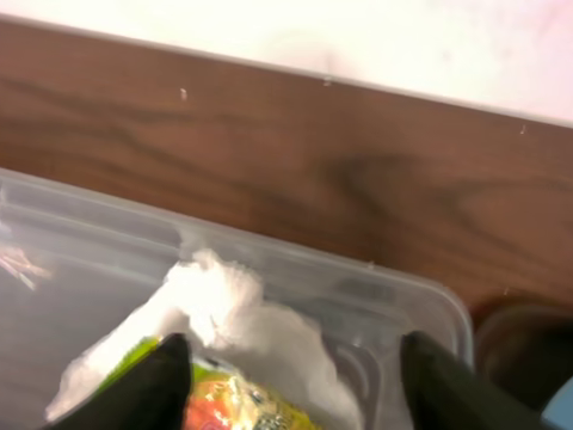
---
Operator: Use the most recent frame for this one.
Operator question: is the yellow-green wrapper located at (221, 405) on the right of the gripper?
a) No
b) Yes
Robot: a
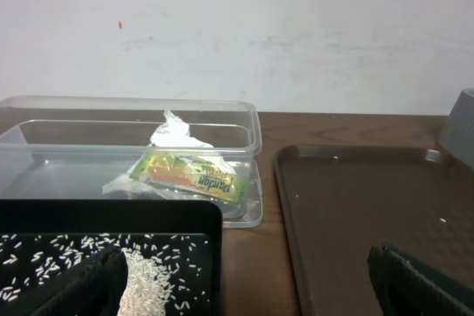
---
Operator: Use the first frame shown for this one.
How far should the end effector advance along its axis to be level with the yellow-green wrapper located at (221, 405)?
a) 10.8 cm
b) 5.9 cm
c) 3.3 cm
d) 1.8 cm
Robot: b
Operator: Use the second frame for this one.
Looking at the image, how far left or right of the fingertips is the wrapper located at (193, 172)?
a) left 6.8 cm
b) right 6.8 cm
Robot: a
